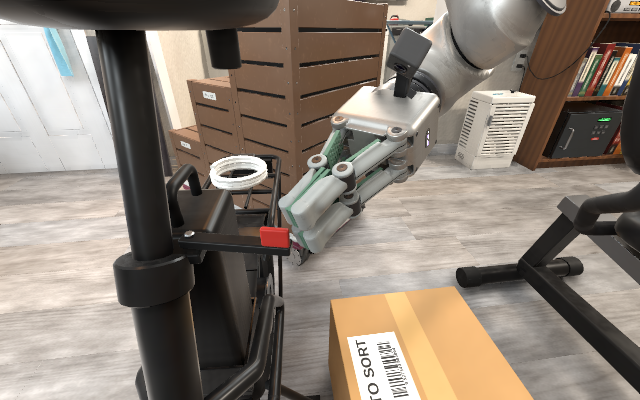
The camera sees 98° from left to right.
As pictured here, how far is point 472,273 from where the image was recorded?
3.157 feet

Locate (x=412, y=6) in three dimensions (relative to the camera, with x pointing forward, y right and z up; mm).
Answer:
(4500, 1487, 3110)

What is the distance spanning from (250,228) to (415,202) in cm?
112.9

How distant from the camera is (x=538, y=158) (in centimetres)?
178.6

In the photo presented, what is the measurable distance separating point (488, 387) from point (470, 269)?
557 millimetres

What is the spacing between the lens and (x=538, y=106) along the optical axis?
1.75 m

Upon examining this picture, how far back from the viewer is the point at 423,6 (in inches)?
177.99

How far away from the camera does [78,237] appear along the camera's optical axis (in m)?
1.23

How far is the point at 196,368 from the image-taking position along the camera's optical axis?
25.5 cm

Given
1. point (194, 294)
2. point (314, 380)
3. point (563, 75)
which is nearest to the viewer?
point (194, 294)

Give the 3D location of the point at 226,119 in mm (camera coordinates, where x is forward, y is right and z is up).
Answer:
(946, -316, 272)

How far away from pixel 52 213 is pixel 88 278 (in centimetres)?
63.9

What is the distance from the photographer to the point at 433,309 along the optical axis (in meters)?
0.61

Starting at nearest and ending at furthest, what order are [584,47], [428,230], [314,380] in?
[314,380], [428,230], [584,47]

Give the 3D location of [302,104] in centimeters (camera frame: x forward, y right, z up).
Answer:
(76.8, -4.8, 26.2)

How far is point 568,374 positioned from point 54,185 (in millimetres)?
2447

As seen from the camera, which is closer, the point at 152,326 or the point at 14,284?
the point at 152,326

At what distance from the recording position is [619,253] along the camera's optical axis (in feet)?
2.20

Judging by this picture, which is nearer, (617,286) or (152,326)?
(152,326)

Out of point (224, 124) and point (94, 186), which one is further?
point (94, 186)

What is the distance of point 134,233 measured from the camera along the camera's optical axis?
21.1cm

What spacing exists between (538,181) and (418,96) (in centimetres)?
192.1

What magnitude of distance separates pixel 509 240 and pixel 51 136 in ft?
8.29
